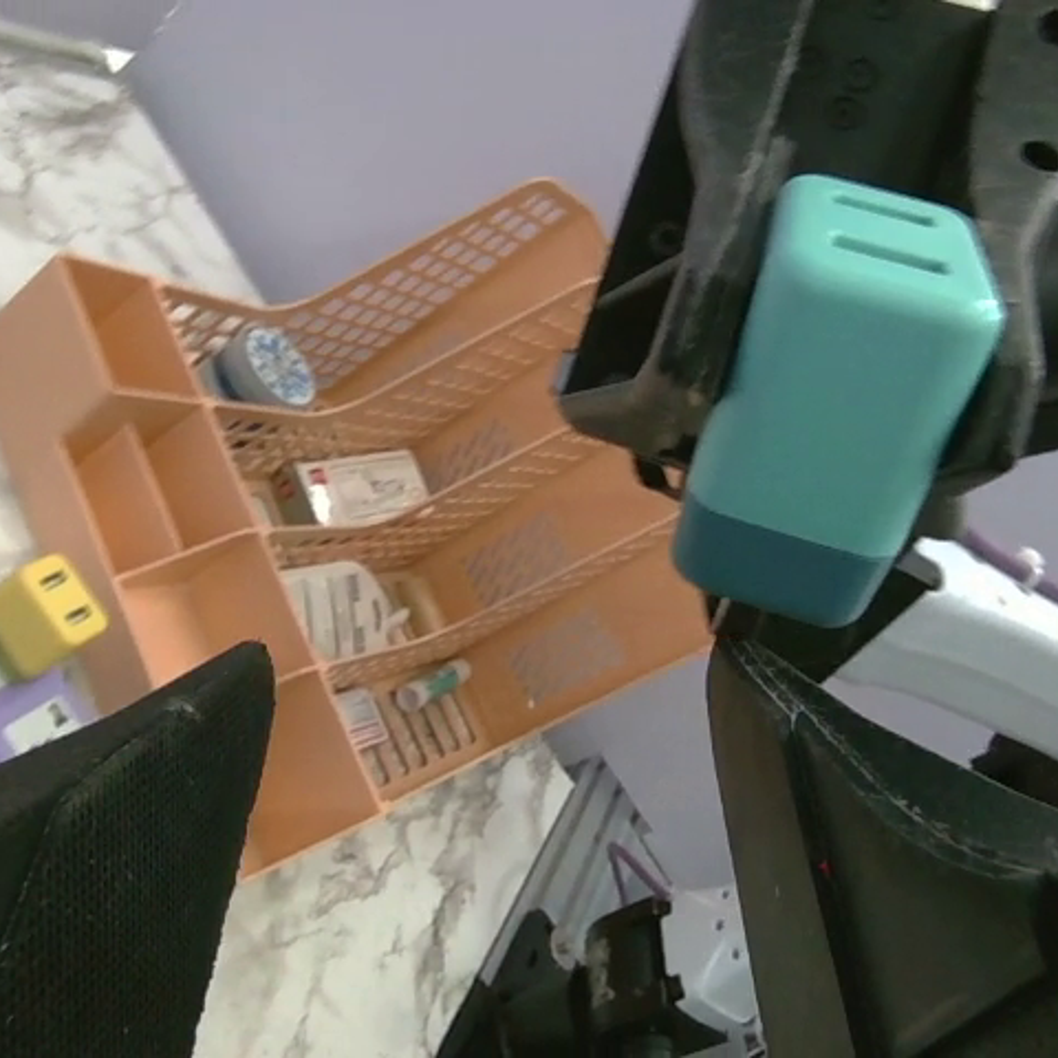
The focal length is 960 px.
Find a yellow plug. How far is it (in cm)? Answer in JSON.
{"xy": [36, 616], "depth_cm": 39.3}
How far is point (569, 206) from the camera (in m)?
0.680
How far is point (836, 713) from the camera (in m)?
0.109
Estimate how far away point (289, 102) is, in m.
0.799
